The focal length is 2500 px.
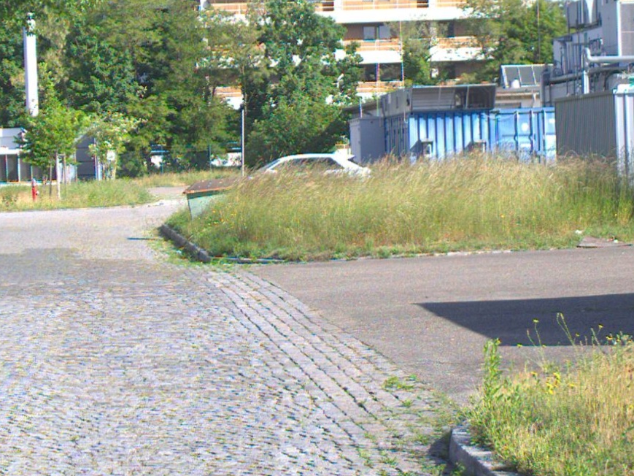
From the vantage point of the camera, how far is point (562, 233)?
37373 millimetres

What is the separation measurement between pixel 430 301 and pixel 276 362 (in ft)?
21.8

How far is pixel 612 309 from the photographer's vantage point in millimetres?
22647

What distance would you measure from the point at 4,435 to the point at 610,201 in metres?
25.5

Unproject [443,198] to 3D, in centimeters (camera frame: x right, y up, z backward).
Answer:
(189, 58, -3748)

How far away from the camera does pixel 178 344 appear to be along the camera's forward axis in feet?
67.8

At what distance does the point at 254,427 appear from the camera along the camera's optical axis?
1443 cm

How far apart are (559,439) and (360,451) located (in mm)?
1791

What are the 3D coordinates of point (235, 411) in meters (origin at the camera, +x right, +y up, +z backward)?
(-0.50, -1.05, -15.35)

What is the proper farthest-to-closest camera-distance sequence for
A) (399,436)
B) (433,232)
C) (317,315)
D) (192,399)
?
(433,232) → (317,315) → (192,399) → (399,436)

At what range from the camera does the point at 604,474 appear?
34.1 ft

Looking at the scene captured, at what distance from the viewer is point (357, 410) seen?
15586 mm

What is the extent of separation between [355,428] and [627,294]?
10.9m

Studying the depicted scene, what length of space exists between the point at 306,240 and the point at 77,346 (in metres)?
17.7

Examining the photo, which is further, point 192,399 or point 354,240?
point 354,240

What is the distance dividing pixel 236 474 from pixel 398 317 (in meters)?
11.1

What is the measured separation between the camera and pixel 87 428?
47.1ft

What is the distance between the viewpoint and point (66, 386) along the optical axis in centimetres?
1678

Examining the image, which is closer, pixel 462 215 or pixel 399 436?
pixel 399 436

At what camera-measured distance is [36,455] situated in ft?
42.3

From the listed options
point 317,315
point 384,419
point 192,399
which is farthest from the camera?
point 317,315

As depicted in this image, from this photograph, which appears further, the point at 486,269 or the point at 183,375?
the point at 486,269

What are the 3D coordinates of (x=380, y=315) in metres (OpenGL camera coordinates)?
(0.60, -0.73, -23.68)
